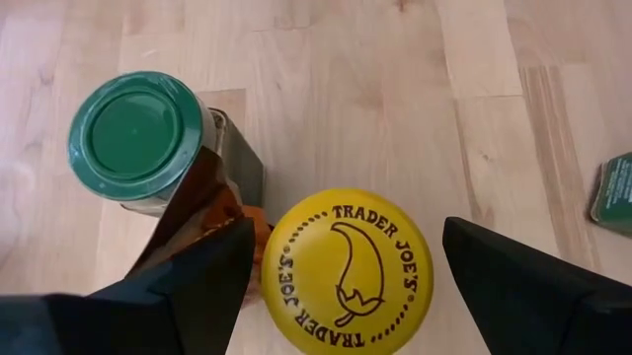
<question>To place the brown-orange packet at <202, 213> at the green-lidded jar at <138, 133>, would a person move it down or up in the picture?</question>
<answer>up</answer>
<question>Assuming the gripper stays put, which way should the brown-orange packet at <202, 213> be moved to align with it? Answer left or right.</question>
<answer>right</answer>
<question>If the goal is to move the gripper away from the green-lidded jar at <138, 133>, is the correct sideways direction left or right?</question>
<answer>right</answer>
